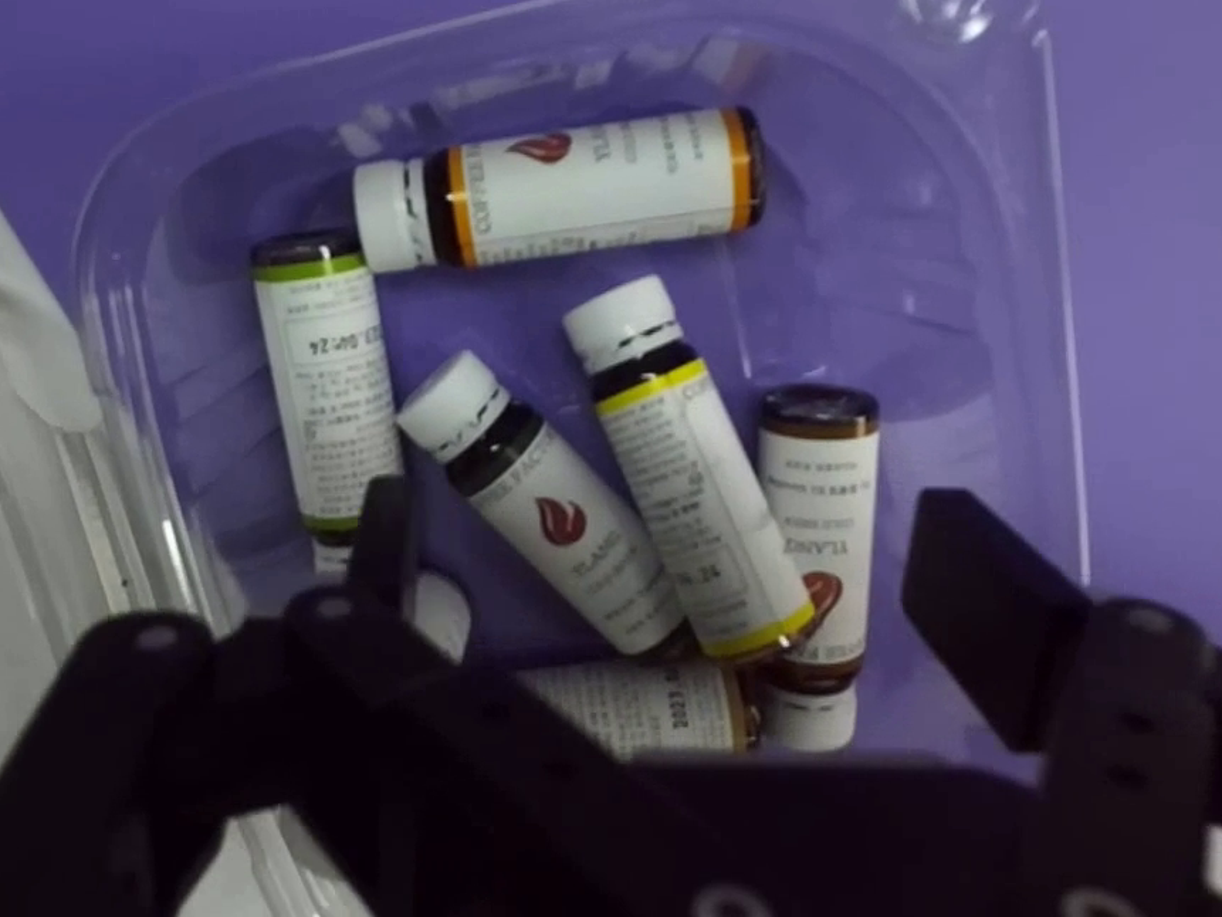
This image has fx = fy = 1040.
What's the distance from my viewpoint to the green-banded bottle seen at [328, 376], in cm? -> 21.0
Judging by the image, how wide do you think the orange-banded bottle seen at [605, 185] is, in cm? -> 2.3
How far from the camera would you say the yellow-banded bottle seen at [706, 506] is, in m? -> 0.209
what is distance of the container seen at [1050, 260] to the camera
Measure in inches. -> 8.7
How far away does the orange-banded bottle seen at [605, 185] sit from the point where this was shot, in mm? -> 193
